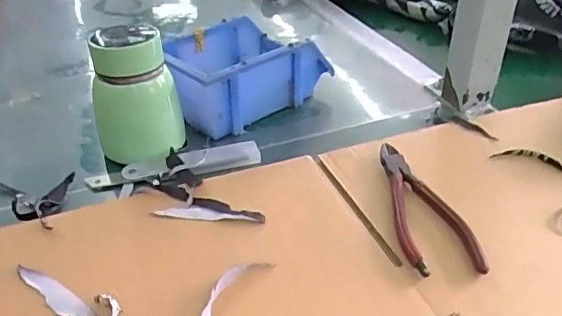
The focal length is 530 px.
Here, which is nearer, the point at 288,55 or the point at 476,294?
the point at 476,294

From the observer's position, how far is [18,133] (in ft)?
1.865

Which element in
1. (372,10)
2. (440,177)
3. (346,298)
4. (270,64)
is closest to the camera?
(346,298)

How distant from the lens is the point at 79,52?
0.829 metres

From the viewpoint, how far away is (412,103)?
2.064 feet

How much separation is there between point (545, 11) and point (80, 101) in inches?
25.21

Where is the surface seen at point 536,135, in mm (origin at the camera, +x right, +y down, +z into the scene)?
(250, -22, 514)

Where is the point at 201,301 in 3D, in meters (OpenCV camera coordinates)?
(-0.053, 0.096, 0.350)

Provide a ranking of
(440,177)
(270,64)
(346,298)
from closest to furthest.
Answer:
(346,298), (440,177), (270,64)

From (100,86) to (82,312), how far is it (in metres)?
0.218

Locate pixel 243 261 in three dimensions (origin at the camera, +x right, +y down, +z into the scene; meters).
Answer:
(-0.028, 0.076, 0.383)

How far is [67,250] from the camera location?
392mm

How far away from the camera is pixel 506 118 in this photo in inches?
21.29

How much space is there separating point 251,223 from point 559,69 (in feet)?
1.826

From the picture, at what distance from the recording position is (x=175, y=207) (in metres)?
0.433

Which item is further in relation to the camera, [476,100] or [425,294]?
[476,100]

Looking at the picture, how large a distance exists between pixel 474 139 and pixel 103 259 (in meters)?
0.355

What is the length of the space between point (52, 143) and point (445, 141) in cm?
40.5

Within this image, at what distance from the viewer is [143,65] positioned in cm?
46.1

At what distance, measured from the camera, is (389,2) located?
33.19 inches

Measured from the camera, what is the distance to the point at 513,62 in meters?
0.757

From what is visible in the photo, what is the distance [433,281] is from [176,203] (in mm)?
211
